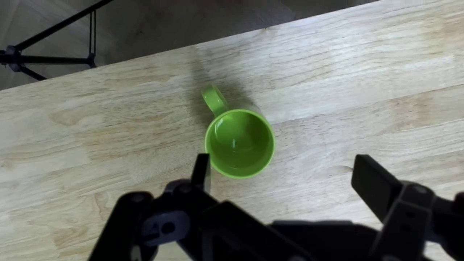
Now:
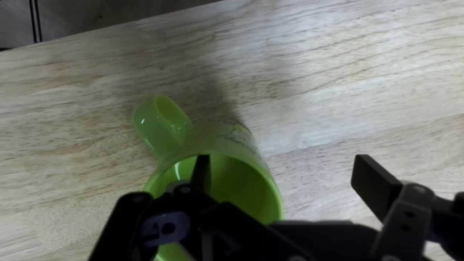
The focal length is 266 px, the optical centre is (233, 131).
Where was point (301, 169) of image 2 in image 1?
[291, 133]
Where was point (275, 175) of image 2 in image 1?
[274, 137]
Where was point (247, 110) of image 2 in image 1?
[258, 95]
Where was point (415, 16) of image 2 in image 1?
[357, 40]
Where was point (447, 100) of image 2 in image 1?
[381, 90]
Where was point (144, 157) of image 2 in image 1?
[195, 124]
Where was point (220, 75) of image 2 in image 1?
[242, 75]
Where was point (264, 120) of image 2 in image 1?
[268, 102]
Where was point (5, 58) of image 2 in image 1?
[122, 65]
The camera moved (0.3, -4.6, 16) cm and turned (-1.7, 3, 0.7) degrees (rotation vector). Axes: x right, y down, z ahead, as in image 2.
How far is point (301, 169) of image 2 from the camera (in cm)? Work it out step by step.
Same point in image 1: (291, 133)
Lens distortion: small
Without the rotation = (291, 133) rotated by (1.7, -3, -0.7) degrees = (277, 125)
Disparity in y = 125 - 169 = -44 px
Pixels from centre = 125 - 131 = -6 px
Depth = (focal length * move down - pixels from centre * move ahead) / disparity = (266 * (-4.6) - (-6) * 16) / (-44) = (-1223.6 - (-96)) / (-44) = -1127.6 / (-44) = 25.6 cm
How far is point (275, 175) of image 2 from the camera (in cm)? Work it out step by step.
Same point in image 1: (274, 137)
Lens distortion: small
Without the rotation = (274, 137) rotated by (1.7, -3, -0.7) degrees = (260, 129)
Disparity in y = 129 - 175 = -46 px
Pixels from centre = 129 - 131 = -2 px
Depth = (focal length * move down - pixels from centre * move ahead) / disparity = (266 * (-4.6) - (-2) * 16) / (-46) = (-1223.6 - (-32)) / (-46) = -1191.6 / (-46) = 25.9 cm
